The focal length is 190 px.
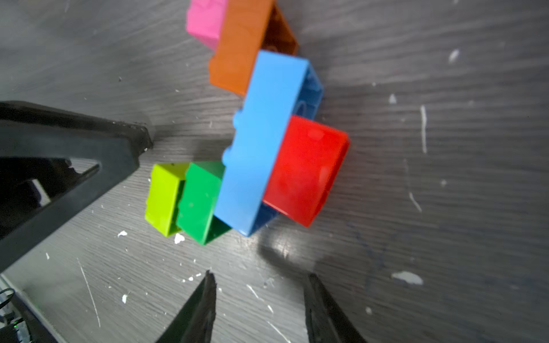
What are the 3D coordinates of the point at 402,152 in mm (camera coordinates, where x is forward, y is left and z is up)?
(76, -54, 8)

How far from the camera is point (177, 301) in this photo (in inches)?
5.86

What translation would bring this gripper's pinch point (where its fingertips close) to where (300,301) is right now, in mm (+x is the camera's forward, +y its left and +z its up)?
(6, -18, -13)

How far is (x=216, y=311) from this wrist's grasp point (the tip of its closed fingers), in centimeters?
6.1

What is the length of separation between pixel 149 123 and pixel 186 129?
40mm

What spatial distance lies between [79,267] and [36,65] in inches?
9.34

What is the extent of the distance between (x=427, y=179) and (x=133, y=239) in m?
0.210

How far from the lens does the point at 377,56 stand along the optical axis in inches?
3.02

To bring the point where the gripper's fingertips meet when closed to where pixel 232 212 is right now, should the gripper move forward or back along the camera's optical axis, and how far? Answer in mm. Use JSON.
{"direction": "back", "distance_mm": 19}

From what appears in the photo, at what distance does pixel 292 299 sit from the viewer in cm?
10.3

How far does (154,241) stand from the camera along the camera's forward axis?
0.156 m

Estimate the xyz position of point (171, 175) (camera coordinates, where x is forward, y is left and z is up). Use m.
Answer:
(0.095, 0.046, -0.001)

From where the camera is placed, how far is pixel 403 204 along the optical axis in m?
0.077

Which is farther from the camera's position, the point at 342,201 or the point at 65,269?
the point at 65,269

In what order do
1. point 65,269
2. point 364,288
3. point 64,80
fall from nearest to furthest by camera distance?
point 364,288 < point 64,80 < point 65,269

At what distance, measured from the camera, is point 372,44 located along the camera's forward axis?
3.04 inches

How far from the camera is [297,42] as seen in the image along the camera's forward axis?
90mm

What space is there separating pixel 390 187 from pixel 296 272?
6.0cm

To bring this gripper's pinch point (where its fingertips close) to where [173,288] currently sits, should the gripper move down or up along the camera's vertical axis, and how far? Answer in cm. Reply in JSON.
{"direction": "down", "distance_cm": 3.3}

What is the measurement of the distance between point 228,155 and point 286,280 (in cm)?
7.2

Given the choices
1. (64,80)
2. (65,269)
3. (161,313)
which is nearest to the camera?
(161,313)

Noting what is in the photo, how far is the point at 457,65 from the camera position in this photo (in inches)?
2.62

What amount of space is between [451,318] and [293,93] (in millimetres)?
98

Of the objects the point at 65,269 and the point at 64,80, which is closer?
the point at 64,80

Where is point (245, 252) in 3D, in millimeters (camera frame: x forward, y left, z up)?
(115, 12, -44)

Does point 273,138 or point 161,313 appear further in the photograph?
point 161,313

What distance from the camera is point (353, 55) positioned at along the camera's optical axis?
0.081m
